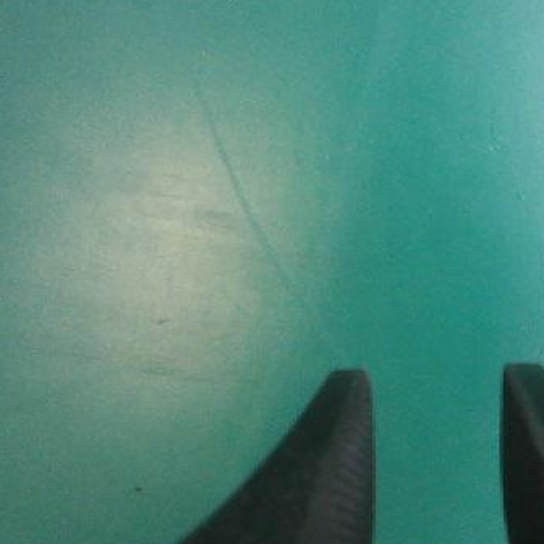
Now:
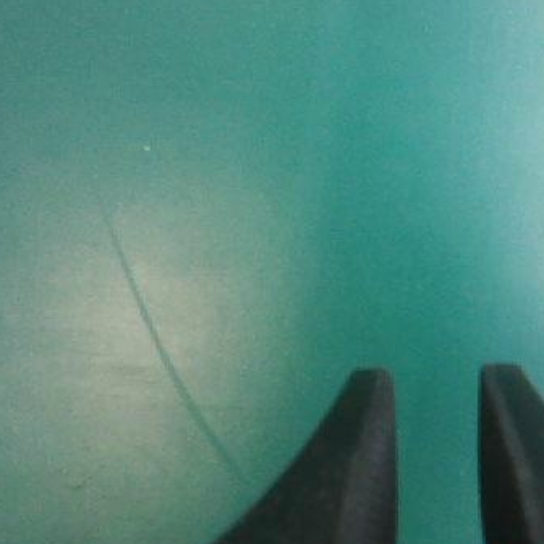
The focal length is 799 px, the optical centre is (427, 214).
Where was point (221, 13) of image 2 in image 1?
out of view
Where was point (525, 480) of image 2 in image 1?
on the gripper
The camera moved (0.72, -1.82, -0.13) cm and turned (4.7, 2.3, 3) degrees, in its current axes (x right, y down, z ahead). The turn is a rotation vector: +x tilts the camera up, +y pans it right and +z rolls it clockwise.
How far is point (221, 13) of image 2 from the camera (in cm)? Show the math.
Match in image 1: out of view, so can't triangulate
Depth by eye ≈ 21.5 cm
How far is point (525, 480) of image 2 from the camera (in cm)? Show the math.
Match in image 1: it moves with the camera, so can't triangulate
Depth by eye ≈ 8.4 cm
